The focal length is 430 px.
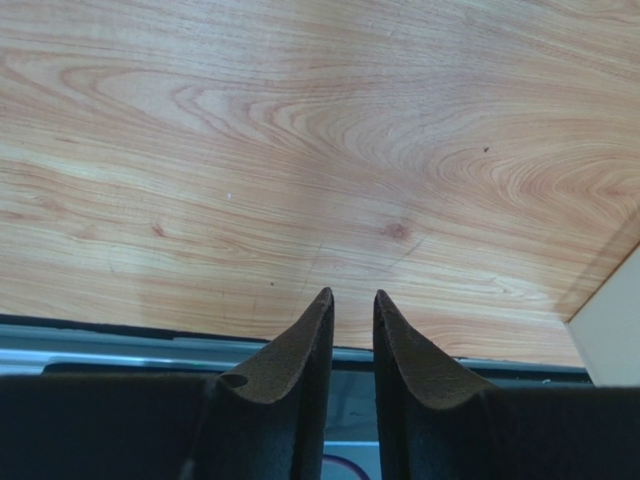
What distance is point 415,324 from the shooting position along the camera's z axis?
1.021 ft

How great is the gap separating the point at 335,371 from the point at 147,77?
0.813ft

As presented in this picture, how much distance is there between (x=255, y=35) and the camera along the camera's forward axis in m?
0.176

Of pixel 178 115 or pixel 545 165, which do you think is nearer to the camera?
pixel 178 115

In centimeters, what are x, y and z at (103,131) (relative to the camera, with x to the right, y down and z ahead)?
(-9.7, -4.9, 20.2)

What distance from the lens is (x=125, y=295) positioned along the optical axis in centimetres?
27.6

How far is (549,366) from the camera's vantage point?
36.9 cm

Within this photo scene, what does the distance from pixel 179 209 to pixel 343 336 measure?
0.150 m

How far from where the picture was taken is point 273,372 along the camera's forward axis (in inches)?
3.08

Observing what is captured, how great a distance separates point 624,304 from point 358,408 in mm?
228

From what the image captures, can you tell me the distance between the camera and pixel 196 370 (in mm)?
332

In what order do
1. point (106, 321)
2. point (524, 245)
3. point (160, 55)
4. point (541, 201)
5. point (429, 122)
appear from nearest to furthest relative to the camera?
point (160, 55) < point (429, 122) < point (541, 201) < point (524, 245) < point (106, 321)

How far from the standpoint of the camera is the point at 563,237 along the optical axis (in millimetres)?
258

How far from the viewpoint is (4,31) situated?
0.174 m

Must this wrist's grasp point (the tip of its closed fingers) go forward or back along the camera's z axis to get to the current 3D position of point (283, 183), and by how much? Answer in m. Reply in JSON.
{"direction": "forward", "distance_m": 0.076}

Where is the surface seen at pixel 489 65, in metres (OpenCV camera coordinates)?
(0.075, -0.078, 0.186)

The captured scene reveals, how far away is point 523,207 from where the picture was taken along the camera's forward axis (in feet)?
0.789

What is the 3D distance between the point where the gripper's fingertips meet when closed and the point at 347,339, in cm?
17.8

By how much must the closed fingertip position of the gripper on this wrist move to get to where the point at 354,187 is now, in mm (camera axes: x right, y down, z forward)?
(7, -48, 79)

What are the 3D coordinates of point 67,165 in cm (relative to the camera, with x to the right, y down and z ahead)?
(-11.8, -3.5, 21.3)

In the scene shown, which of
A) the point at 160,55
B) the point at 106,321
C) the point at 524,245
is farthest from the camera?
the point at 106,321

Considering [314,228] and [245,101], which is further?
[314,228]

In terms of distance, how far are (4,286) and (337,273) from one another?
195mm

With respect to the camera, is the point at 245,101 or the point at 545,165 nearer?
the point at 245,101

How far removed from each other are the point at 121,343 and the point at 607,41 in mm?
334

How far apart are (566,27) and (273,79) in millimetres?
127

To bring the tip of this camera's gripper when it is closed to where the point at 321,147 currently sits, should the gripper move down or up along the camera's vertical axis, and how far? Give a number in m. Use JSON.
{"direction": "up", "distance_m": 0.065}
